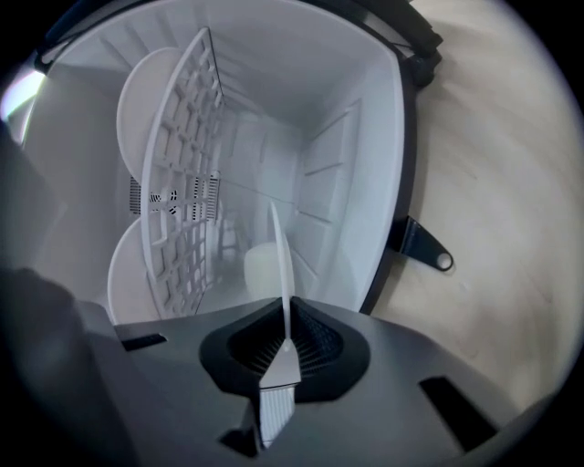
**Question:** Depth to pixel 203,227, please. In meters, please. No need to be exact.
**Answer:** 0.22

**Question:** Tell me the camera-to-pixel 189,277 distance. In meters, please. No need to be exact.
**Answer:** 0.17

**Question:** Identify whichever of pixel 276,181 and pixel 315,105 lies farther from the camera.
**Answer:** pixel 276,181

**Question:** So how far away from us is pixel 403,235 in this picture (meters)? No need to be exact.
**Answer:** 0.10

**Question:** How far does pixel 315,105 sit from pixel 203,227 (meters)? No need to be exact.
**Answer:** 0.27

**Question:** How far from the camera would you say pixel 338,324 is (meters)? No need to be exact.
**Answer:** 0.07

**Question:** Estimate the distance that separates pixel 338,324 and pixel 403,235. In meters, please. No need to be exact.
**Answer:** 0.09

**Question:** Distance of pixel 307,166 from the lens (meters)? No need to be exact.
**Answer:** 0.22

